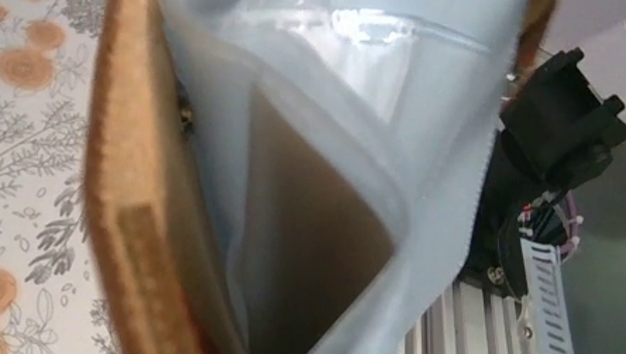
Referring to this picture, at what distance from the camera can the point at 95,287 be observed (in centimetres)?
35.3

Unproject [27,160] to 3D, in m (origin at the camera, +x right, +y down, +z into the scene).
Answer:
(-0.186, -0.011, 0.381)

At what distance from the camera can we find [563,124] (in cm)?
46.5

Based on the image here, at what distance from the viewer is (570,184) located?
486 mm

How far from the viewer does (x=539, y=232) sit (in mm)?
584

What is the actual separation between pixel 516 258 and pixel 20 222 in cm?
39.1

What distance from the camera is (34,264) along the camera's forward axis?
343mm

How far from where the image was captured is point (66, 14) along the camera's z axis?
470mm

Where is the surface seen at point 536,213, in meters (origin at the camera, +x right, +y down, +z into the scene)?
(0.206, 0.035, 0.587)

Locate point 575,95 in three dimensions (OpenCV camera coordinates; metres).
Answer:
(0.190, -0.059, 0.463)

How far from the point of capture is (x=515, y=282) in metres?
0.511

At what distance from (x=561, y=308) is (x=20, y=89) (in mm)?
471

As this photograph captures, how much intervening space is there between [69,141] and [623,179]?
1.997ft

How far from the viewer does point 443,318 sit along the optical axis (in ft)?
1.553

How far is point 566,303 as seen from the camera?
1.798 ft
